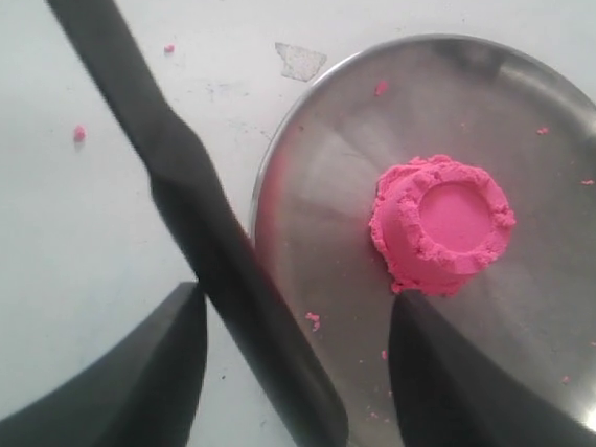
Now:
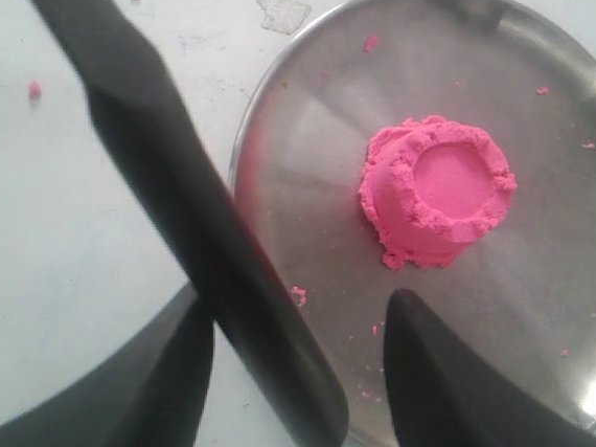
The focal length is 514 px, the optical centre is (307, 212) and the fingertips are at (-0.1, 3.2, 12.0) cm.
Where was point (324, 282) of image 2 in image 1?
[336, 308]
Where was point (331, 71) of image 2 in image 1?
[344, 114]
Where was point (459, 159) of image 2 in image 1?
[462, 197]
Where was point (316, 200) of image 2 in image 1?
[330, 231]
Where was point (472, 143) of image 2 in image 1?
[473, 183]
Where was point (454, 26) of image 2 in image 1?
[458, 73]
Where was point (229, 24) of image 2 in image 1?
[252, 72]
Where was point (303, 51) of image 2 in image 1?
[319, 97]
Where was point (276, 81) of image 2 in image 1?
[294, 124]
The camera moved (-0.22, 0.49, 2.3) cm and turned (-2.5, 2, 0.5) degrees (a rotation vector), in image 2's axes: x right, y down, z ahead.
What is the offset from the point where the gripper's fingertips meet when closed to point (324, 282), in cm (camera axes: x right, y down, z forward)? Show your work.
Same point in image 1: (336, 308)
Lens distortion: small
Without the rotation = (336, 308) rotated by (2.5, -2, -0.5) degrees = (319, 285)
Shift in x = 319 - 324 = -5 px, too small to triangulate
Depth: about 24.5 cm
Right of the camera = (x - centre x) * depth / focal length = (324 - 307) * 24.5 / 514 = 0.8 cm
Down from the camera = (y - centre y) * depth / focal length = (282 - 212) * 24.5 / 514 = 3.3 cm
Offset = (right, down, depth) - fingertips = (0.8, 3.3, 24.5) - (-0.1, 3.2, 12.0) = (0.9, 0.1, 12.5) cm
Would closing now pinch that exact spot? no
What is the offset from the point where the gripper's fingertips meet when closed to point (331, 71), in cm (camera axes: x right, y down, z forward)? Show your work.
Same point in image 1: (344, 114)
Lens distortion: small
Without the rotation = (344, 114) rotated by (2.5, -2, -0.5) degrees = (325, 91)
Shift in y = 91 - 71 = 20 px
Pixels from centre = 91 - 212 = -121 px
Depth = (focal length * move down - pixels from centre * move ahead) / shift = (514 * 0.49 - (-121) * 2.3) / 20 = (251.86 - (-278.3)) / 20 = 530.16 / 20 = 26.5 cm
Right of the camera = (x - centre x) * depth / focal length = (331 - 307) * 26.5 / 514 = 1.2 cm
Down from the camera = (y - centre y) * depth / focal length = (71 - 212) * 26.5 / 514 = -7.3 cm
Offset = (right, down, depth) - fingertips = (1.2, -7.3, 26.5) - (-0.1, 3.2, 12.0) = (1.3, -10.5, 14.5) cm
Would closing now pinch that exact spot? no
